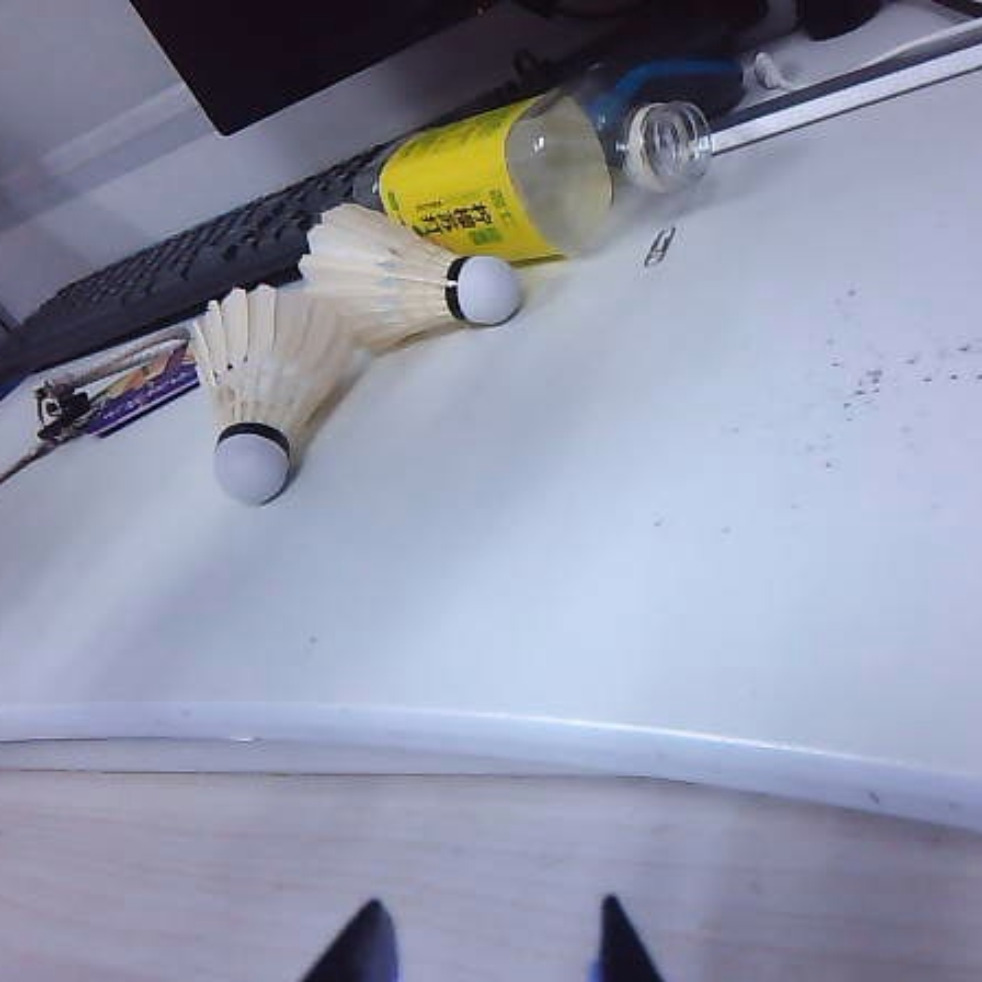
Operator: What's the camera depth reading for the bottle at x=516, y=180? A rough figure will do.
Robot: about 400 mm
